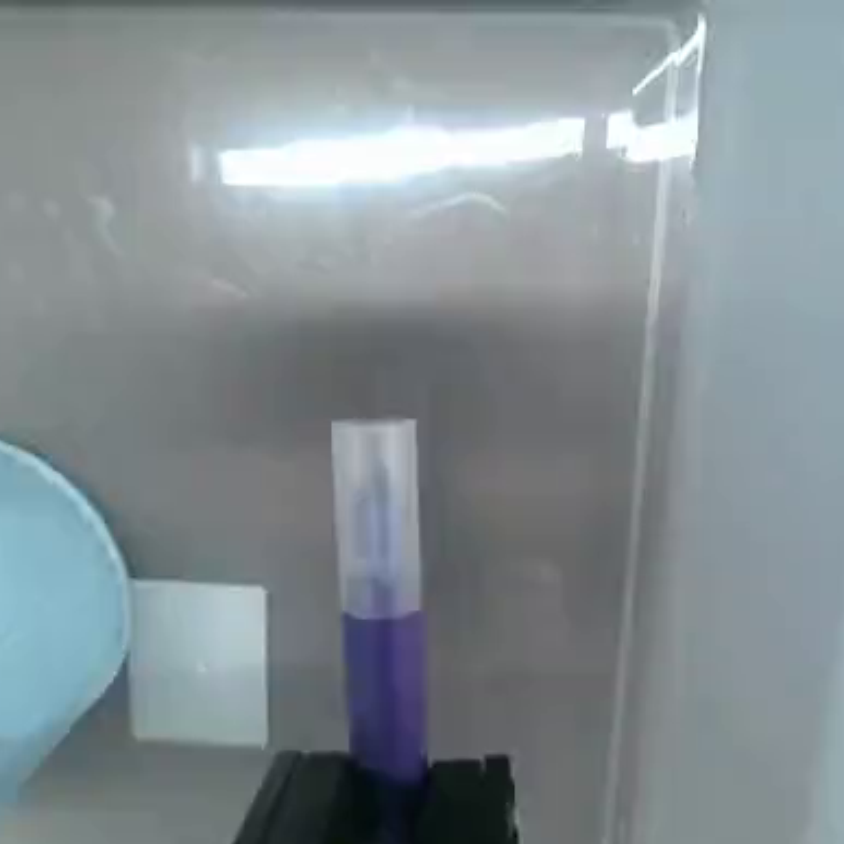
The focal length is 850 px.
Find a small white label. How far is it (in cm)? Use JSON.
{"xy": [197, 670], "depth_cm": 21.5}
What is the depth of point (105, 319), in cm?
18.9
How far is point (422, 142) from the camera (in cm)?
17.8
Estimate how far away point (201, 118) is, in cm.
17.6
